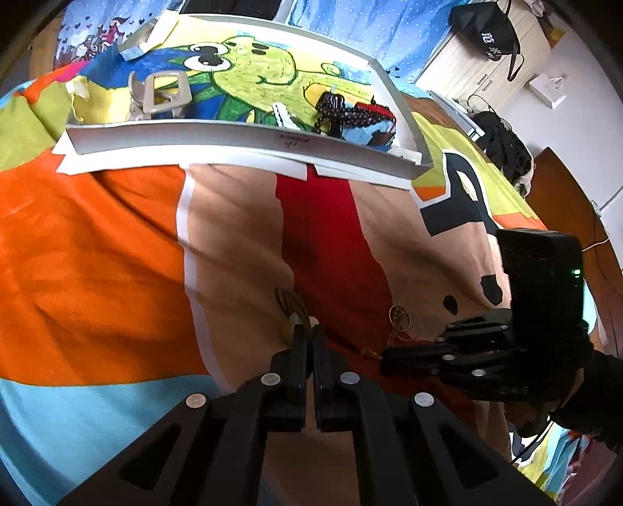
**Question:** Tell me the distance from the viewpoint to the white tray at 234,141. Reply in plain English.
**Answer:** Somewhere near 0.152 meters.

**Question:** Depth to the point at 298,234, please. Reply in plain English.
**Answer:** Approximately 0.190 meters.

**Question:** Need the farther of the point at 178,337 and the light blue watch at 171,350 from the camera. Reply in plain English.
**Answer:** I can't see the light blue watch here.

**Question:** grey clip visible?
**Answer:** yep

